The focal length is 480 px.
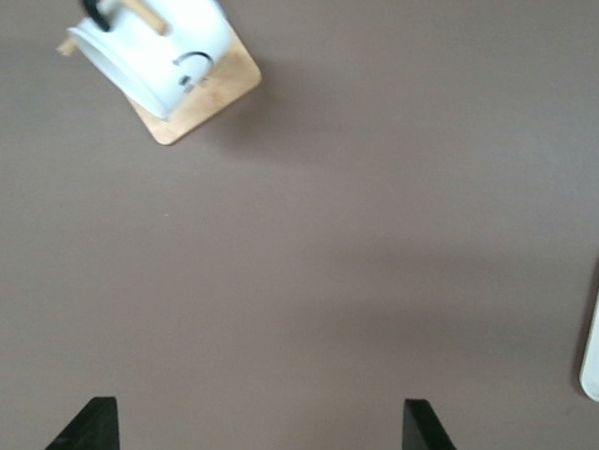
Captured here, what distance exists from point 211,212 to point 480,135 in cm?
37.1

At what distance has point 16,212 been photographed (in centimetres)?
64.4

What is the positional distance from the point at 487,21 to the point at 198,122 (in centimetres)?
39.5

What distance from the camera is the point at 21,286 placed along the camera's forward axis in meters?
0.65

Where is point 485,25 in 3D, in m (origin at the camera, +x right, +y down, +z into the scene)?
(0.239, -0.257, 0.632)

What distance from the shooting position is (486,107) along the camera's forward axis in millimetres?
641

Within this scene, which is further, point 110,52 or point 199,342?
point 199,342

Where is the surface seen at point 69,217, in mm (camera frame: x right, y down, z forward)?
(-312, -10, 645)

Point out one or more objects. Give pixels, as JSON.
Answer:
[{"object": "cup", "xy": [157, 44]}]

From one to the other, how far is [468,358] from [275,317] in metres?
0.28

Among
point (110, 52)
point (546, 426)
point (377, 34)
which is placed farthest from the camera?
point (546, 426)

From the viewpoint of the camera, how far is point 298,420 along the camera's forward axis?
673mm

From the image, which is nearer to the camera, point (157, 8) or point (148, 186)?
point (157, 8)

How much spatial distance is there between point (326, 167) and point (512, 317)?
0.33m

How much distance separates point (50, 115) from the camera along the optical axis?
63.4 centimetres

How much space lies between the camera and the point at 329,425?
674 mm

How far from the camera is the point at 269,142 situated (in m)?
0.64

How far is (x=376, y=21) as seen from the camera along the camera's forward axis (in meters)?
0.63
